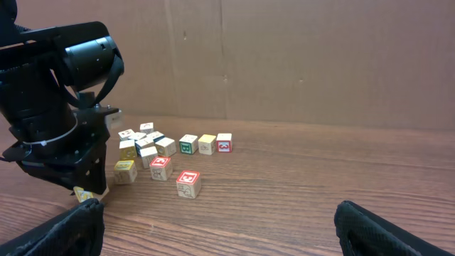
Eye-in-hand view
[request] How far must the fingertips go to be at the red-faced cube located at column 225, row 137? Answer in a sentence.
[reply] From the end effector fingertips to the red-faced cube located at column 225, row 137 it is 0.395 meters.
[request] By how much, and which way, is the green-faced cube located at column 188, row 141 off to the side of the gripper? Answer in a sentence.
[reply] Measured left/right from the fingertips, the green-faced cube located at column 188, row 141 sits 0.080 meters to the left.
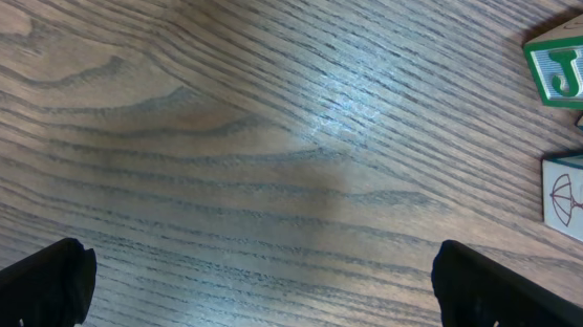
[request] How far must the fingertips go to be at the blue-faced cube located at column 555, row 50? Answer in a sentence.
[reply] From the end effector fingertips to the blue-faced cube located at column 555, row 50 it is 0.136 meters.
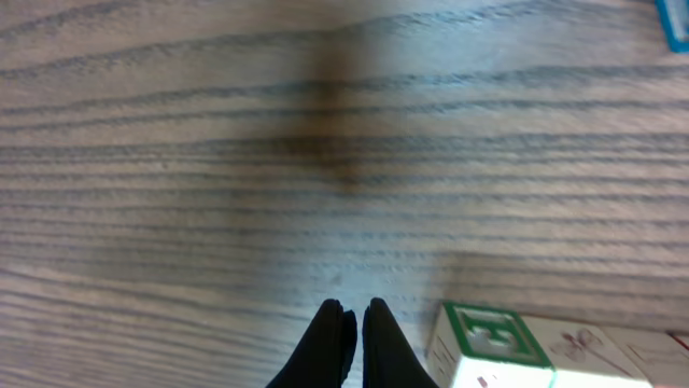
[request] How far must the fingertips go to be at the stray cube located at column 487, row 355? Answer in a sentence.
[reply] From the end effector fingertips to the stray cube located at column 487, row 355 it is 0.052 meters.
